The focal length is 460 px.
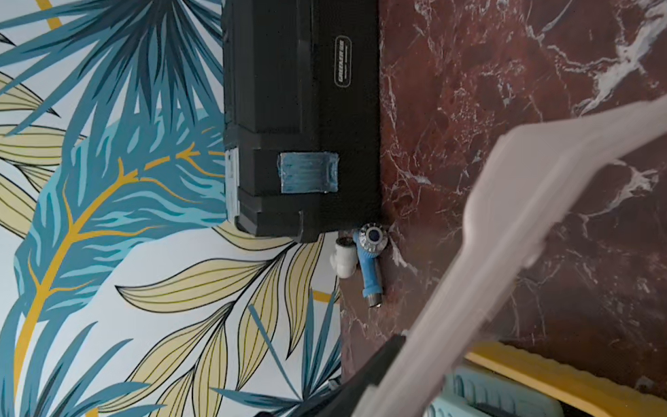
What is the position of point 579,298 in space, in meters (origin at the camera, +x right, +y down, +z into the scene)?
(0.176, 0.060, 0.308)

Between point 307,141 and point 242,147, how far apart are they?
3.06 inches

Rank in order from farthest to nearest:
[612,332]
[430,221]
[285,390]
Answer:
[285,390], [430,221], [612,332]

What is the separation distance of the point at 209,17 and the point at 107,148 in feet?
0.83

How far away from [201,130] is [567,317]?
0.63 metres

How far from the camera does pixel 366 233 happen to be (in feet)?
1.97

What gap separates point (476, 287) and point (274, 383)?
2.565 ft

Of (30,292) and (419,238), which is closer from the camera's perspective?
(419,238)

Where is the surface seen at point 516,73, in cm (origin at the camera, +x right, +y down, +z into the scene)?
(15.2, -10.5, 35.9)

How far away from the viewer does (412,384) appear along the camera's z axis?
0.12 meters

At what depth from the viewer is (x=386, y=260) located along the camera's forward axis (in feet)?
2.02

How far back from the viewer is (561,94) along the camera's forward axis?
12.40 inches

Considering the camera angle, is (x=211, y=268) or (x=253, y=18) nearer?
(x=253, y=18)

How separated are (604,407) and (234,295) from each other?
2.179ft

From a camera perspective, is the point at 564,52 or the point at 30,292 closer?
the point at 564,52

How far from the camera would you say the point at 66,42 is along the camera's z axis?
0.72 m

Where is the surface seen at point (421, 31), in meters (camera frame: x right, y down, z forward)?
(0.101, -0.186, 0.499)

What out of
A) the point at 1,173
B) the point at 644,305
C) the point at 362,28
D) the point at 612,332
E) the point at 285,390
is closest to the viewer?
the point at 644,305

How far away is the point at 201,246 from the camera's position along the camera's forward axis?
79.3cm

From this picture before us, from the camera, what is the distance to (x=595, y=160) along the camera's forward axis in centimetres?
11.7

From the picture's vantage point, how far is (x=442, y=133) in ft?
1.54

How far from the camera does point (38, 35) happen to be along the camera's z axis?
0.71 m

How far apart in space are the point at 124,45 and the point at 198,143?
0.557 feet
